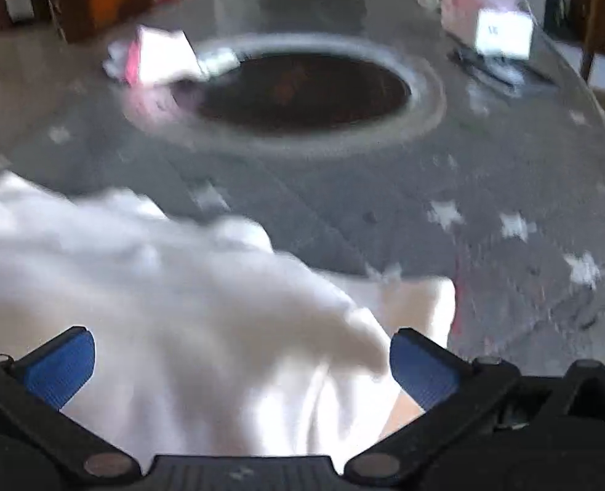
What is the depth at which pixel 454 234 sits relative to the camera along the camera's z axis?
254 millimetres

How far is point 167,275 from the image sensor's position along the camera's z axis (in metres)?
0.20

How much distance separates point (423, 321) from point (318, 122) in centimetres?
23.0

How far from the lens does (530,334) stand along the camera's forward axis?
199mm

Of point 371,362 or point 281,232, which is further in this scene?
point 281,232

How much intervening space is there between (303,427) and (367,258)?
11.9 cm

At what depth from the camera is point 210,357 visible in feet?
0.54

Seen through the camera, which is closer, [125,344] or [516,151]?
[125,344]

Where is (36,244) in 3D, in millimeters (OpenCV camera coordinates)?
(-141, 1, 214)

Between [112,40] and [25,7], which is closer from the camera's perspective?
[112,40]

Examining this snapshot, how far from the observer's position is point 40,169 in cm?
30.6

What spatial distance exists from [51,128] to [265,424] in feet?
1.16

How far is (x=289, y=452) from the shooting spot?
12.9 cm

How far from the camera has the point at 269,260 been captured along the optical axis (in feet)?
0.66

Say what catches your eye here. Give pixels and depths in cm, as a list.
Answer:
- garment (168, 306): 18.7 cm

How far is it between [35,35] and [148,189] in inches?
170.39

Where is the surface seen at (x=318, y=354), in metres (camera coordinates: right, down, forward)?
(0.006, 0.038, 0.158)

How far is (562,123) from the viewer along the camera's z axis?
37.5 centimetres
